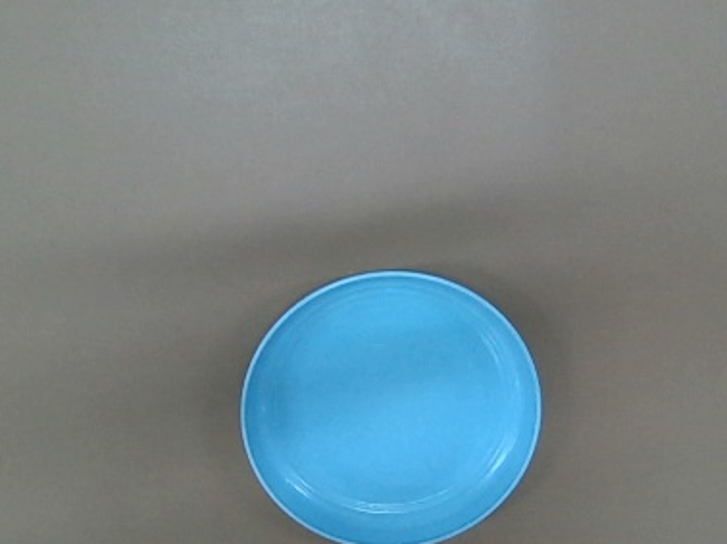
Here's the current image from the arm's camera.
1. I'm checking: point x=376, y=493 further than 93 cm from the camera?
nope
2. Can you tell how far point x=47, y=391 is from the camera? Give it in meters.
0.507 m
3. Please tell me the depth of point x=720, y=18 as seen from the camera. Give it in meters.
0.460 m
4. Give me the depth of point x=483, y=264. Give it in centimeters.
49.2 cm
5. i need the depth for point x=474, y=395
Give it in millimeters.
507 mm
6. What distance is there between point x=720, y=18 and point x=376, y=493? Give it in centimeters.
38.5 cm
